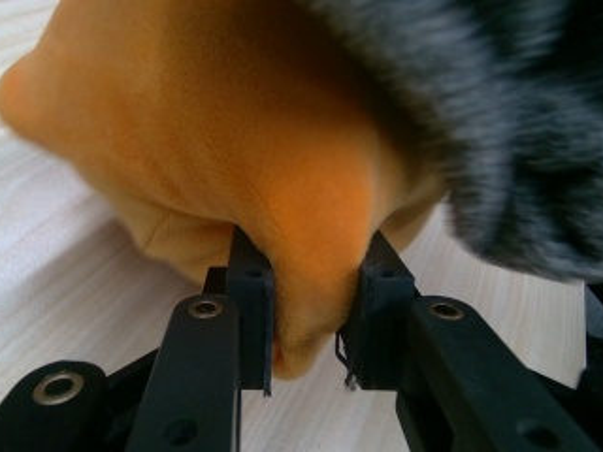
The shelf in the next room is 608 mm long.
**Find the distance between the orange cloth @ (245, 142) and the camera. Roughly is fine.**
about 75 mm

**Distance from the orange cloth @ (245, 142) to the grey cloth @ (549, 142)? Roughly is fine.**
about 57 mm

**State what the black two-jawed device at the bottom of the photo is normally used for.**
Gripping and holding objects

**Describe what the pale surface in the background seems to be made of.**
It seems to be made of light wood or a wood-look laminate.

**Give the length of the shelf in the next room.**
608 mm

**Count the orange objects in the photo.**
One

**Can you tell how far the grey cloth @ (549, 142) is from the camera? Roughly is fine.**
about 80 mm

